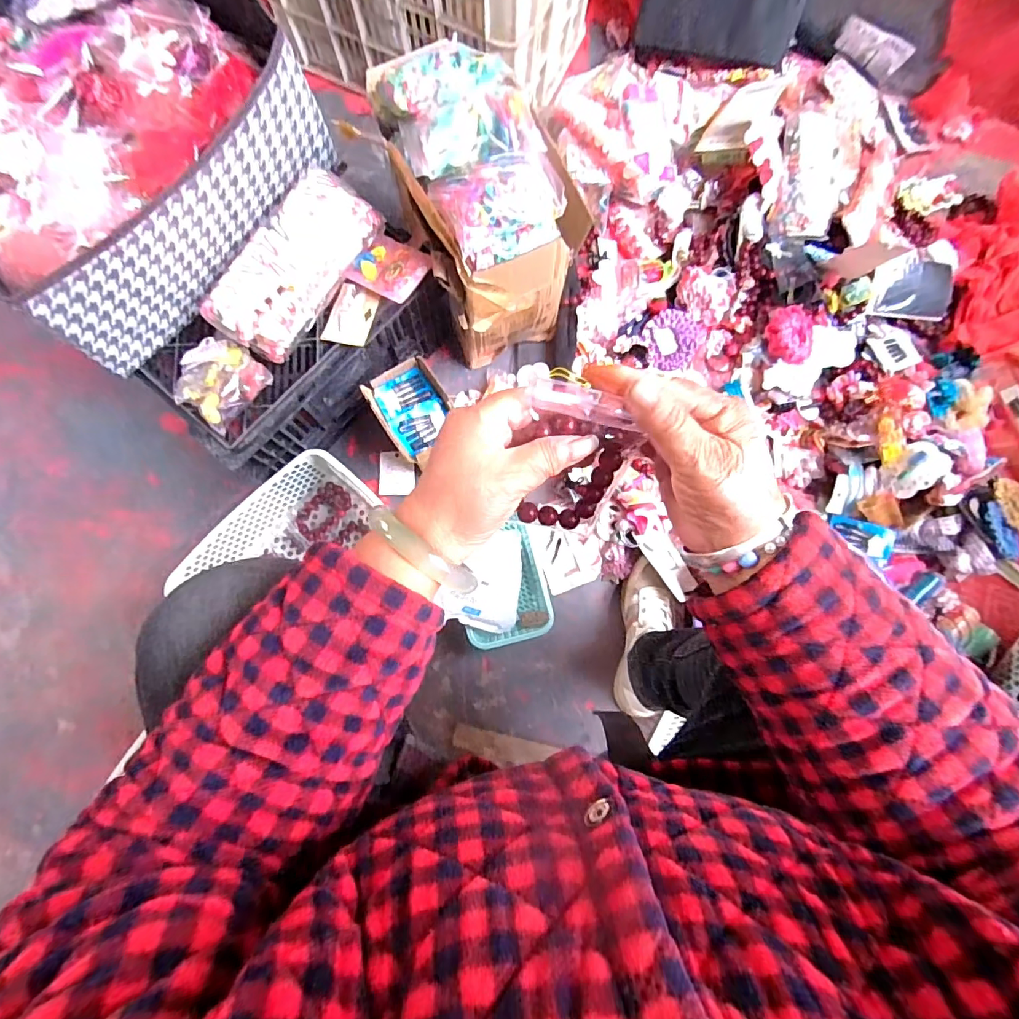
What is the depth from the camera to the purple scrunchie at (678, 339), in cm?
82.9
